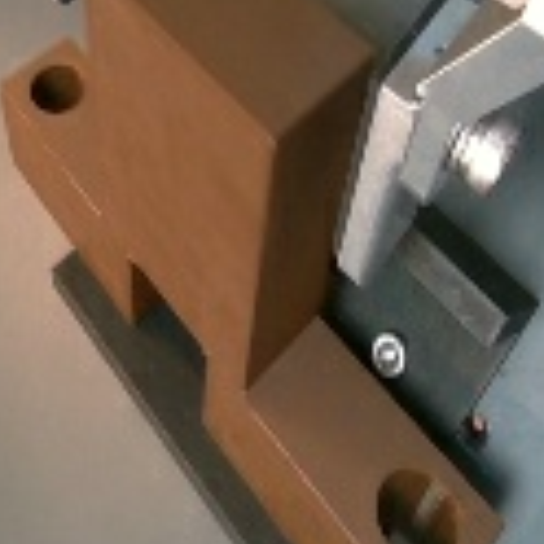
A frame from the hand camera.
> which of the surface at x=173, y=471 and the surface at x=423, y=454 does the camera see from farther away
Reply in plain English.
Between the surface at x=173, y=471 and the surface at x=423, y=454, the one lying at greater depth is the surface at x=173, y=471.
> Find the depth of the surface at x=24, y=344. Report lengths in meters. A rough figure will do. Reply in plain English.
The camera is separated from the surface at x=24, y=344 by 0.28 m.
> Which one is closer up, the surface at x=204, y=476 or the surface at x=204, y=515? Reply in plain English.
From the camera's viewpoint, the closer of the surface at x=204, y=476 and the surface at x=204, y=515 is the surface at x=204, y=476.
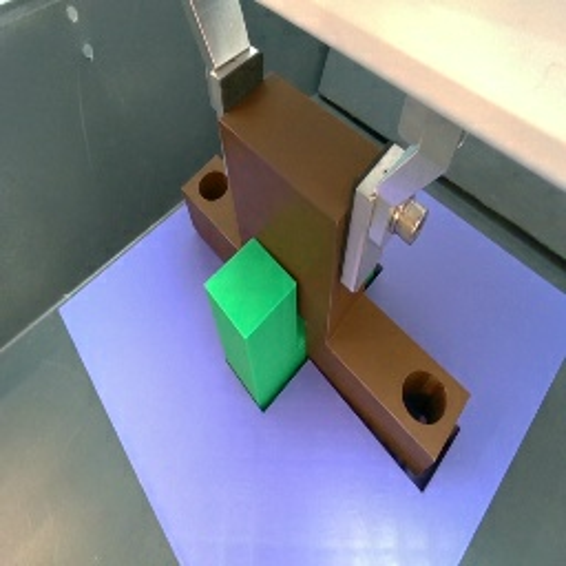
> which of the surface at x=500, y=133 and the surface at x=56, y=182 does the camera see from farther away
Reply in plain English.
Between the surface at x=500, y=133 and the surface at x=56, y=182, the one lying at greater depth is the surface at x=56, y=182.
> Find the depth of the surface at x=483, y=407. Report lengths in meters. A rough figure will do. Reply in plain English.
The camera is separated from the surface at x=483, y=407 by 0.18 m.
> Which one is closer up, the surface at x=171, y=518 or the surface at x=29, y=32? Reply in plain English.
From the camera's viewpoint, the closer of the surface at x=171, y=518 and the surface at x=29, y=32 is the surface at x=171, y=518.
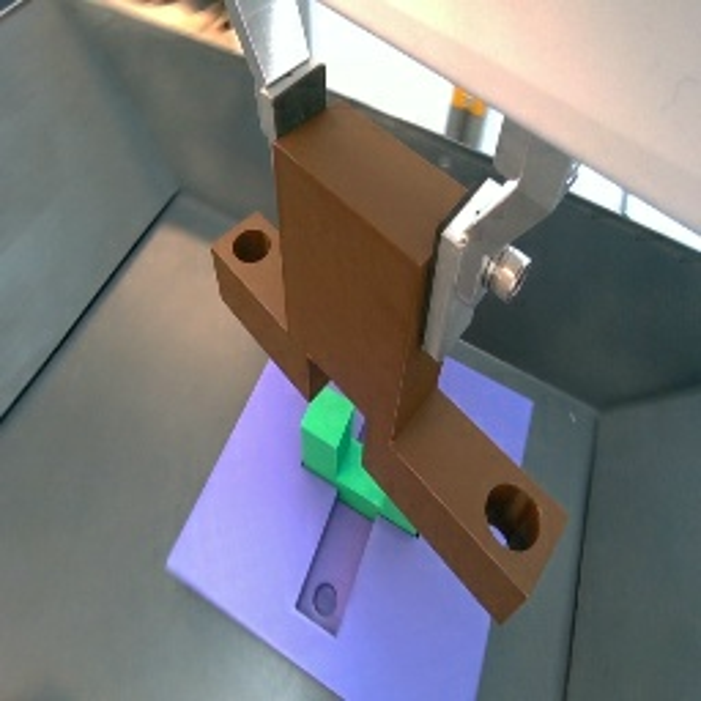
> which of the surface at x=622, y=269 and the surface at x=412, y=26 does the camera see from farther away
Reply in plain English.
Between the surface at x=622, y=269 and the surface at x=412, y=26, the one lying at greater depth is the surface at x=622, y=269.
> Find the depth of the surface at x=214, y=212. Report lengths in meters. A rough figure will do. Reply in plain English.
The camera is separated from the surface at x=214, y=212 by 0.54 m.
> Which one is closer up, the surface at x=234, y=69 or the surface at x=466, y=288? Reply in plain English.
From the camera's viewpoint, the closer of the surface at x=234, y=69 and the surface at x=466, y=288 is the surface at x=466, y=288.
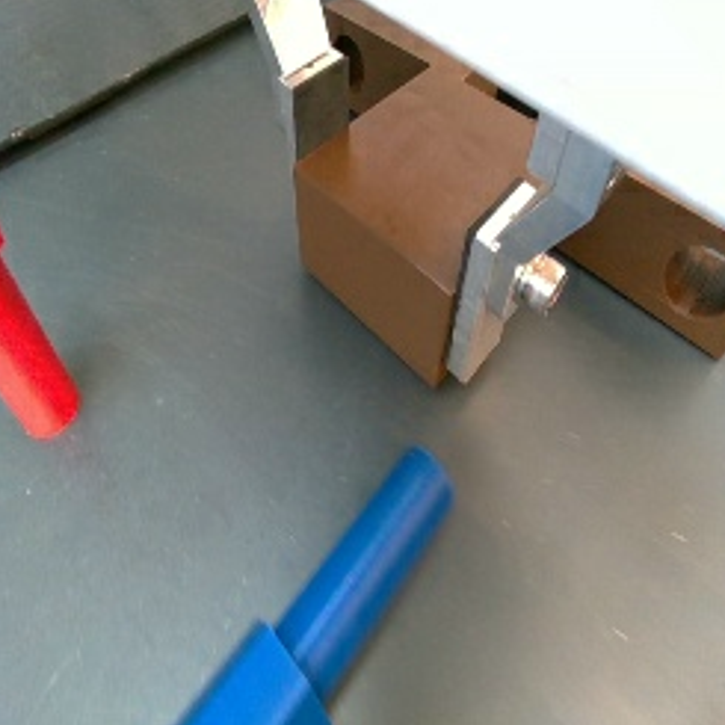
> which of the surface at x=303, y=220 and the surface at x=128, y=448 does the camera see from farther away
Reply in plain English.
Between the surface at x=303, y=220 and the surface at x=128, y=448, the one lying at greater depth is the surface at x=303, y=220.
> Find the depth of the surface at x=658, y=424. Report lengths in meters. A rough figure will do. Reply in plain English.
The camera is separated from the surface at x=658, y=424 by 0.14 m.
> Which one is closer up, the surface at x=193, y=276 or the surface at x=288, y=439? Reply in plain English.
From the camera's viewpoint, the closer of the surface at x=193, y=276 and the surface at x=288, y=439 is the surface at x=288, y=439.
